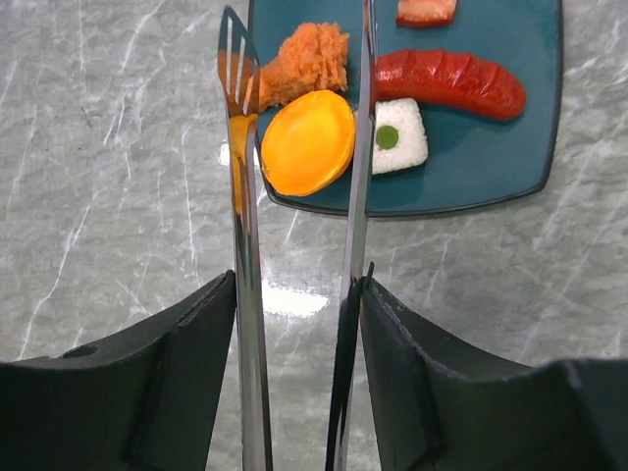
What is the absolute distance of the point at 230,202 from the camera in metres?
0.279

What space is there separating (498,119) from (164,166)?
229 millimetres

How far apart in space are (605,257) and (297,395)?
22.4cm

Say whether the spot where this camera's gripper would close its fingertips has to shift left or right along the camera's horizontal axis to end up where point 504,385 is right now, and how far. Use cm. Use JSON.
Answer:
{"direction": "right", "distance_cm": 2.7}

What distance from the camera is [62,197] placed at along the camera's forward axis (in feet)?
0.996

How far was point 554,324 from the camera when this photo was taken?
0.245 meters

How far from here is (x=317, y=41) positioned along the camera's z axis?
0.219m

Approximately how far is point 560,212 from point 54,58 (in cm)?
38.4

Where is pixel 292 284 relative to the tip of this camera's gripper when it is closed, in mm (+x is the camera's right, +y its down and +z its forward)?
(-8, 15, 125)

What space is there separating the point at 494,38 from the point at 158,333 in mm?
245

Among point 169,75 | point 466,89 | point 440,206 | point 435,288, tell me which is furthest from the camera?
point 169,75

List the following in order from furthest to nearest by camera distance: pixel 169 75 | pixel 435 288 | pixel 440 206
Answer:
1. pixel 169 75
2. pixel 435 288
3. pixel 440 206

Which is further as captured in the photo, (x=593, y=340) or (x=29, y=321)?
(x=29, y=321)

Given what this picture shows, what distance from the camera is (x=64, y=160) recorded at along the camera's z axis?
0.301 m

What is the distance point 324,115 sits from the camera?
0.221 m

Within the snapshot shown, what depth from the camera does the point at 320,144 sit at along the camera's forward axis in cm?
22.0

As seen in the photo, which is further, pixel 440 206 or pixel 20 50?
pixel 20 50

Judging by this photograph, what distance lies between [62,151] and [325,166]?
8.84 inches

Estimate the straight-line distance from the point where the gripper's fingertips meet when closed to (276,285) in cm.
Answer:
13.0

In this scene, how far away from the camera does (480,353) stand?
77 millimetres

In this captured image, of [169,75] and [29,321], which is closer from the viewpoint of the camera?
[169,75]

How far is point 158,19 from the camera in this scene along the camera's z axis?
0.279 metres

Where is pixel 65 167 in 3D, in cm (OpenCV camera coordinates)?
(-19.6, -5.6, 30.1)

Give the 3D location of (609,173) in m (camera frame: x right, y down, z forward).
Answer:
(0.183, -0.040, 0.234)

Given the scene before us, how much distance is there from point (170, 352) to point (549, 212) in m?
0.244

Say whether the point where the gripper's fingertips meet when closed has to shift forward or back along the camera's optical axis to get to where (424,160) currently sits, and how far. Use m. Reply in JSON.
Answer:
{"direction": "forward", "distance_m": 0.070}

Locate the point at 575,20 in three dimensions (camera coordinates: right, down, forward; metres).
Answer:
(0.160, -0.133, 0.232)
